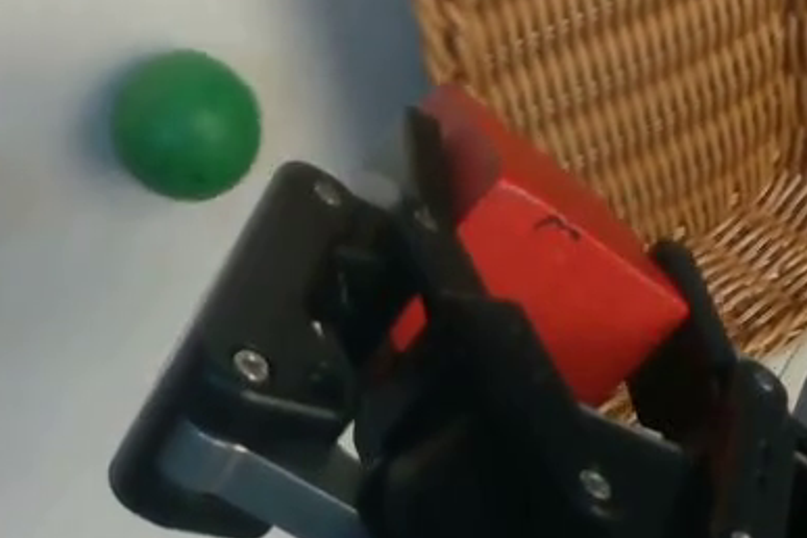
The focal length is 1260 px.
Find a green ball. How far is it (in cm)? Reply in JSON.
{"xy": [186, 124], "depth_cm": 36.1}
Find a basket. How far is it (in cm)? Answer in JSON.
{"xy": [728, 53], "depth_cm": 46.6}
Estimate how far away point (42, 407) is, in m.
0.44
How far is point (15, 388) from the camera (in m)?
0.43
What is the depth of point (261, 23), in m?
0.39
